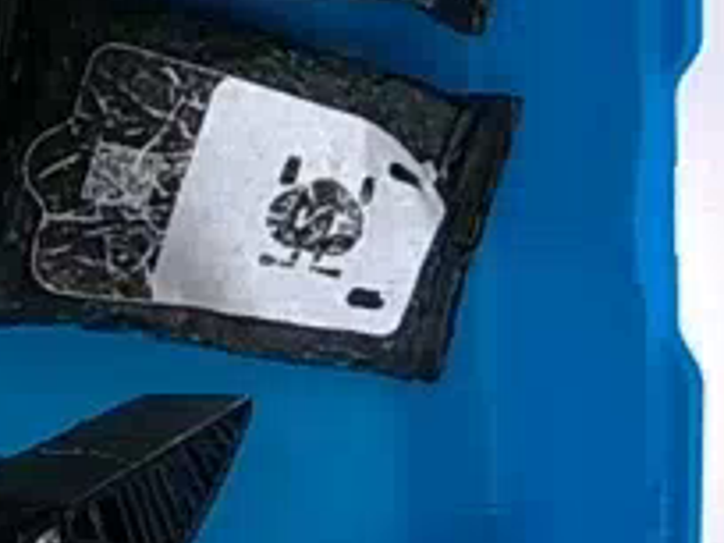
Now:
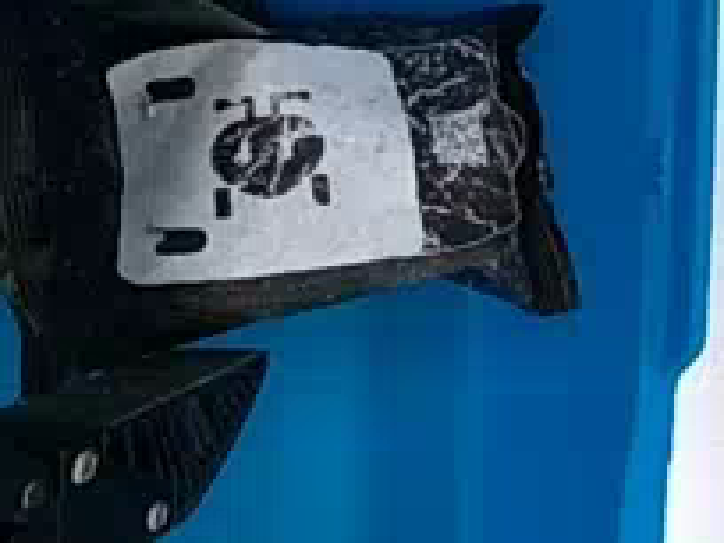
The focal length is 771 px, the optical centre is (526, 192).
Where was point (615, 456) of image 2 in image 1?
[625, 169]
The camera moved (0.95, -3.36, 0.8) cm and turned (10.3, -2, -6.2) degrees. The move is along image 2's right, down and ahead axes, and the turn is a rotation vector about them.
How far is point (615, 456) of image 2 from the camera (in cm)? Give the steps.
Match in image 1: (625, 169)
Lens distortion: small
Without the rotation = (625, 169) rotated by (-10.3, 2, 6.2) degrees = (648, 321)
Disparity in y = 321 - 456 = -135 px
Pixels from centre = 321 - 192 = 129 px
Depth = (focal length * move down - pixels from centre * move ahead) / disparity = (771 * (-3.36) - 129 * 0.8) / (-135) = (-2590.56 - 103.2) / (-135) = -2693.76 / (-135) = 20.0 cm
